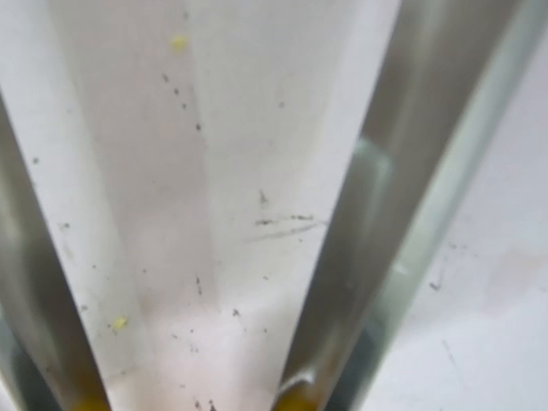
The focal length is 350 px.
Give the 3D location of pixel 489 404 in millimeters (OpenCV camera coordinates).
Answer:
(64, 58, 123)

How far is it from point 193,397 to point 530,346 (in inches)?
3.78

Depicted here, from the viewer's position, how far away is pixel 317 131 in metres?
0.075

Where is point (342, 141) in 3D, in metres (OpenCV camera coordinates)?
(0.013, -0.012, 0.077)

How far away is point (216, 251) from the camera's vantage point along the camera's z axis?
0.264 ft

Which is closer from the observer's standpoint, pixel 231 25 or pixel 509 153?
pixel 231 25

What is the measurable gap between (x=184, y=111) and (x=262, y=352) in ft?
0.210

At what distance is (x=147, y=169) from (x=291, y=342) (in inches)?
2.33

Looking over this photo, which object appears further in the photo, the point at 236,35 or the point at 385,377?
the point at 385,377

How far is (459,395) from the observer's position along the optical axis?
0.390 ft

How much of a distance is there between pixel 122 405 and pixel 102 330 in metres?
0.028

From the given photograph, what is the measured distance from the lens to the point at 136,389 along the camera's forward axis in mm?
92

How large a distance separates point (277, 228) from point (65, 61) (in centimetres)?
5.4

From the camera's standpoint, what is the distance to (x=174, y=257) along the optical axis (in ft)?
0.257

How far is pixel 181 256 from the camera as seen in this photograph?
0.079m

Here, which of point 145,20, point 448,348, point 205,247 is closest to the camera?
point 145,20

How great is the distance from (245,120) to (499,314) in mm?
85

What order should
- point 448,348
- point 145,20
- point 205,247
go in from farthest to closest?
point 448,348
point 205,247
point 145,20

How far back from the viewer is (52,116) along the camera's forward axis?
0.060m

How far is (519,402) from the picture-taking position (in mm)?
125

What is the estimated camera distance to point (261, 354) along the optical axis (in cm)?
9.6

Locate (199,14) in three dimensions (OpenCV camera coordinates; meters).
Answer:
(-0.013, -0.031, 0.061)

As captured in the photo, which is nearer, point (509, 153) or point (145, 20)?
point (145, 20)
